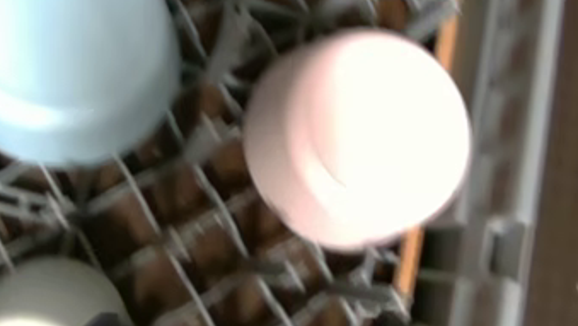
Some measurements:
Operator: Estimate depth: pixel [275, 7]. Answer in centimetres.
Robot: 34.7 cm
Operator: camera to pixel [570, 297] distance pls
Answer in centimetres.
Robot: 39.7 cm
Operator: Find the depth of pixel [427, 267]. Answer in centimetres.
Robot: 34.5 cm
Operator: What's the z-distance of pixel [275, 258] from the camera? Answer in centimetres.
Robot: 33.5 cm
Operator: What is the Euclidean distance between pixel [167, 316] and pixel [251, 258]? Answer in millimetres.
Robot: 59 mm
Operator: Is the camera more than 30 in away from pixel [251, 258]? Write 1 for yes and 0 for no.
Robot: 0
